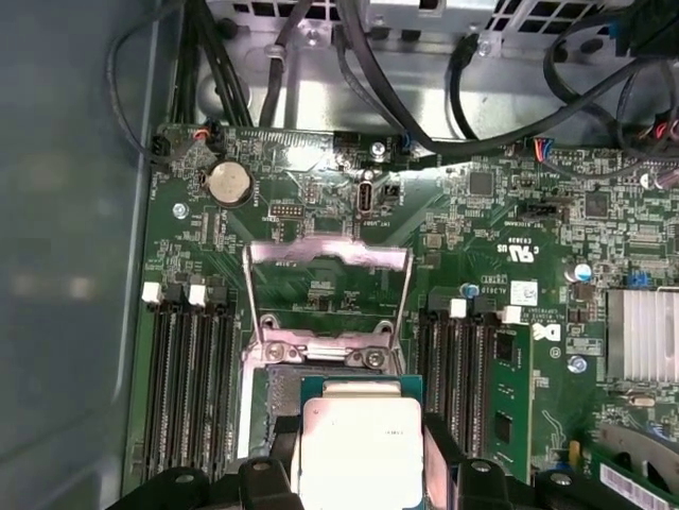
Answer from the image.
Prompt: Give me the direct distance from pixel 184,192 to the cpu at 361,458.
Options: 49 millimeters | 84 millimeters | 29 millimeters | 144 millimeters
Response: 144 millimeters

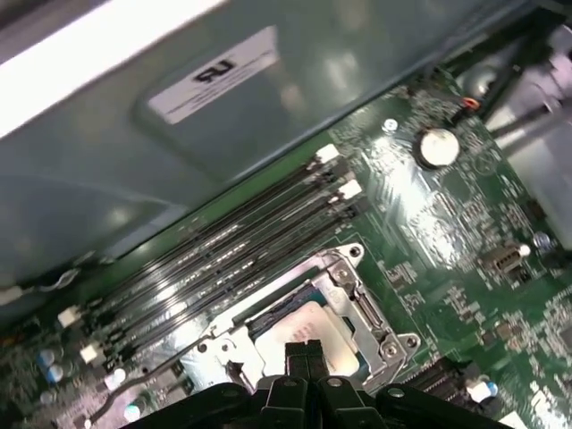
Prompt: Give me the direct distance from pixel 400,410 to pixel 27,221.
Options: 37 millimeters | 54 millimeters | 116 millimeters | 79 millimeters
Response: 116 millimeters

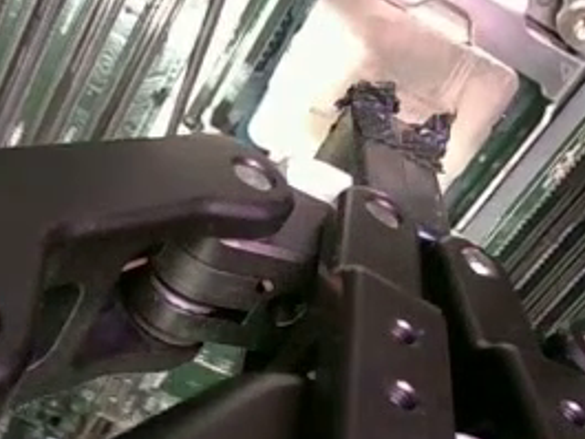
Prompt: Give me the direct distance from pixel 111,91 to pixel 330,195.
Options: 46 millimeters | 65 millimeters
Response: 65 millimeters

